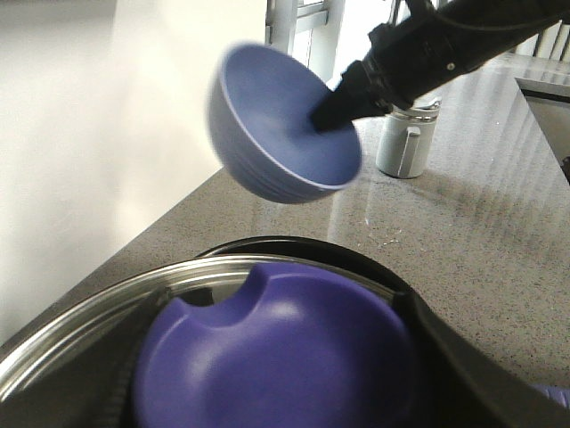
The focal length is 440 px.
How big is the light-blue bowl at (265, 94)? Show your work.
Physical size: about 13.7 cm
Edges: (227, 54), (322, 196)
Size in pixels = sqrt((322 - 227)^2 + (196 - 54)^2) = 171 px
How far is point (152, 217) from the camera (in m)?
0.559
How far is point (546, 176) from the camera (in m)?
0.838
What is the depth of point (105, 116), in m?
0.428
